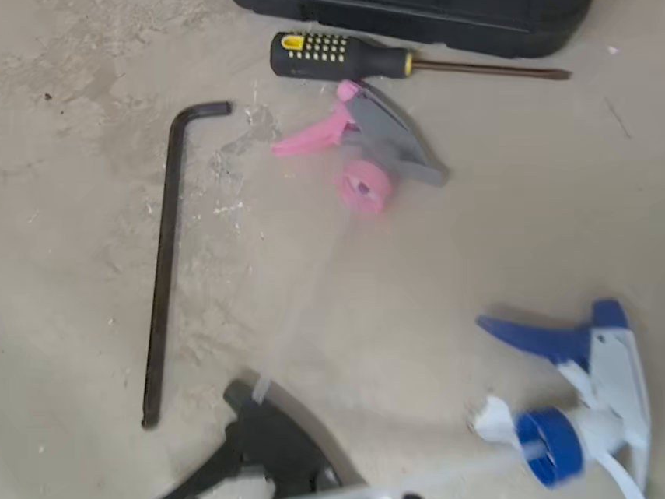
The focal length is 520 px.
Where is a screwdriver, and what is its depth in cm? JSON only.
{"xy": [334, 57], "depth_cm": 34.1}
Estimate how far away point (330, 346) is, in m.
0.298
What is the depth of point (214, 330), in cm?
31.5
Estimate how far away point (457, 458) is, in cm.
26.6
